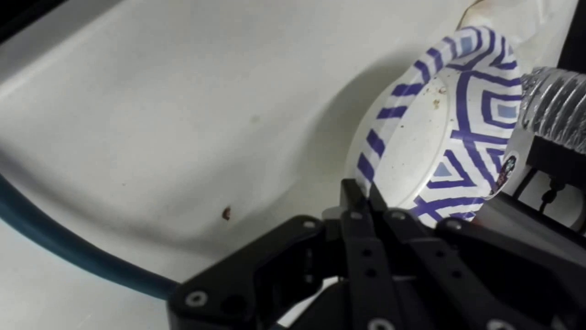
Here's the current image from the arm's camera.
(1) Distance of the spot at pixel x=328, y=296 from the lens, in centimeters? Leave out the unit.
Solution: 8.9
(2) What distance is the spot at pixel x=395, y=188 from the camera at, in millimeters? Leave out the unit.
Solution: 219
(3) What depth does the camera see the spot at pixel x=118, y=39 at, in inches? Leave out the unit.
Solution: 4.3
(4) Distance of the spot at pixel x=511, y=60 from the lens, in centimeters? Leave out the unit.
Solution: 18.4
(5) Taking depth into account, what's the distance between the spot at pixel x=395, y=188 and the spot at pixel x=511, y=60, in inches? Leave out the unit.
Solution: 3.8
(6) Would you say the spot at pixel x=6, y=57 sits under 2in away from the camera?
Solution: No
